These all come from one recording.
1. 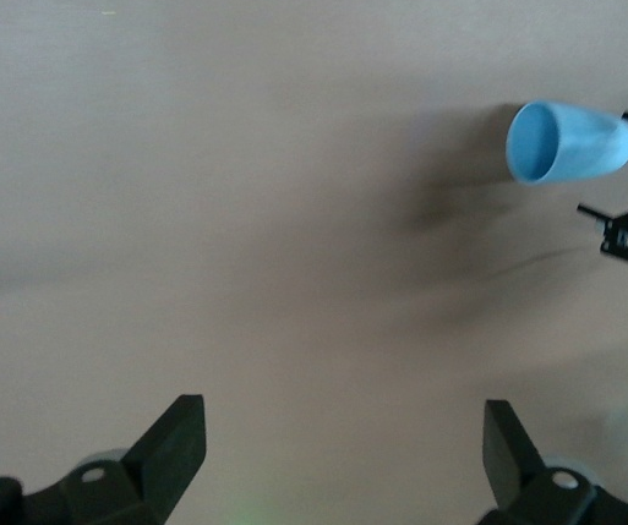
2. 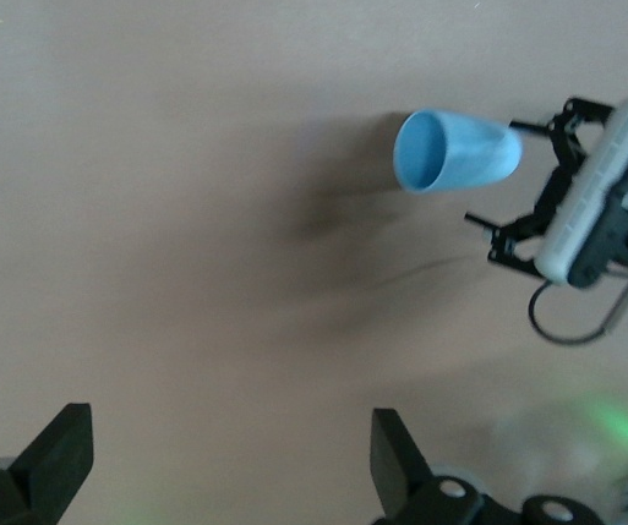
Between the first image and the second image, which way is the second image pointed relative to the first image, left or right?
right

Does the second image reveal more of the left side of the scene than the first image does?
no

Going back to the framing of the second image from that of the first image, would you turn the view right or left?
right

